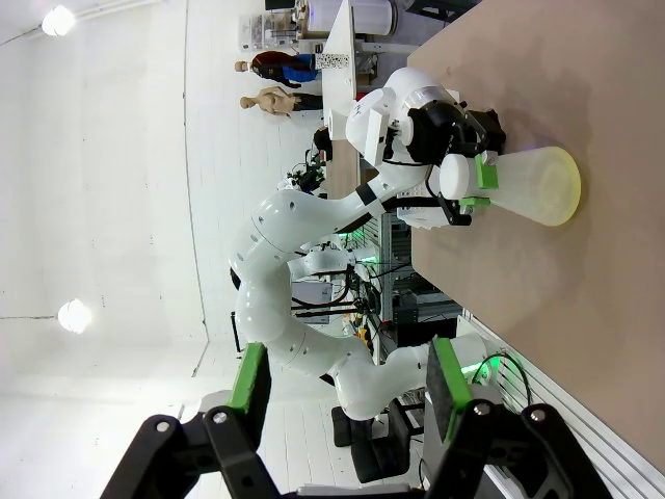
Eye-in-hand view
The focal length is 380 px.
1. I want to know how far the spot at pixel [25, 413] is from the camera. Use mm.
2915
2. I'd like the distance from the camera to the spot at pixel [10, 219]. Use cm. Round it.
377
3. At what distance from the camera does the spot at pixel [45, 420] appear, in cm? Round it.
290
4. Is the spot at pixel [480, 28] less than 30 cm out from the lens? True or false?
false
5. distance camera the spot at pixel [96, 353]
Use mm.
4237
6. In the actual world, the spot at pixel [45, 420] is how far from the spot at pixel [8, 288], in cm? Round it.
226
